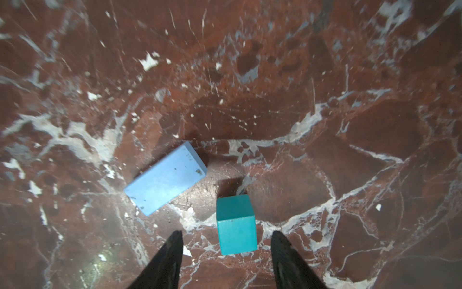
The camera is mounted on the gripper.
A tray lid slides in from the camera's right side. Which is hidden last: the loose light blue block near (166, 177) or the teal cube near (236, 224)?
the loose light blue block
A guess about which side of the loose light blue block near (166, 177) the teal cube near (236, 224) is on turned out correct. Which side was guessed, left or right?
right
